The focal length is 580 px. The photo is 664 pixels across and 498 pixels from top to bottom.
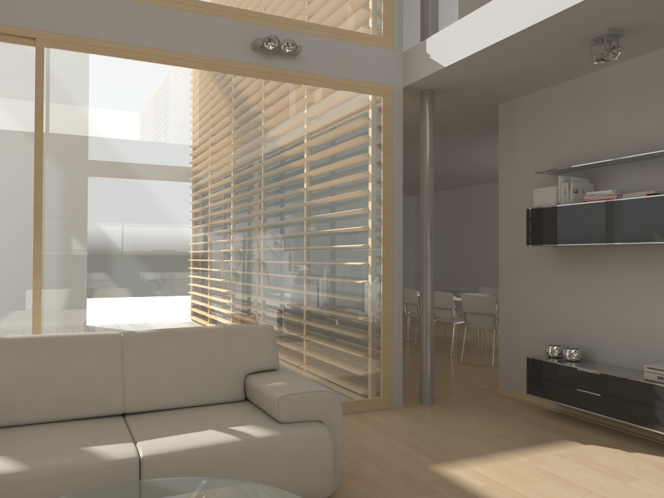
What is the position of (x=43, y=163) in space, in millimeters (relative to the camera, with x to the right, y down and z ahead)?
(-1849, -546, 3682)

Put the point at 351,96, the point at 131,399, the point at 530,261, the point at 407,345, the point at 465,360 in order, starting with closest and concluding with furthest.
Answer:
the point at 131,399, the point at 351,96, the point at 530,261, the point at 465,360, the point at 407,345

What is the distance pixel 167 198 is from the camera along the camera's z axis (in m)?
4.02

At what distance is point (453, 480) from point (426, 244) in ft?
7.06

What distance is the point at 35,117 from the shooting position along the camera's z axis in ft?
12.0

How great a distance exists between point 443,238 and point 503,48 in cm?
856

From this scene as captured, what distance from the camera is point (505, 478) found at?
3.28 meters

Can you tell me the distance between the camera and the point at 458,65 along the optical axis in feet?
14.1

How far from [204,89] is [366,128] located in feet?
4.42

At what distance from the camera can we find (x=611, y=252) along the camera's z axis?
4303mm

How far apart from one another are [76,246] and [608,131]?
390 centimetres

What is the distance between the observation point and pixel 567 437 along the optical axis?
4028mm

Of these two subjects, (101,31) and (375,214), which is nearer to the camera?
(101,31)

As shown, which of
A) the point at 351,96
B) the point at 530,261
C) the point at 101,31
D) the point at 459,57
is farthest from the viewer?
the point at 530,261

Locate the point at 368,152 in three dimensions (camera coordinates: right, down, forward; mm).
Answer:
(302, -793, 4734)

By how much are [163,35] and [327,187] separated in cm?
162

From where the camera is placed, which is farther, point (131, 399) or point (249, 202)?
point (249, 202)

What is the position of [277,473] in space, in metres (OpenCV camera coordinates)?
(-0.25, 1.05, 2.68)

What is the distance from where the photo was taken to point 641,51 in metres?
4.02

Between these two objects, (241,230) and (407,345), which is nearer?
(241,230)

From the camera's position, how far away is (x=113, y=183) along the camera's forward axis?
3.87 m

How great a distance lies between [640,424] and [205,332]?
2.86 metres

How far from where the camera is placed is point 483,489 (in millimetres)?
3109
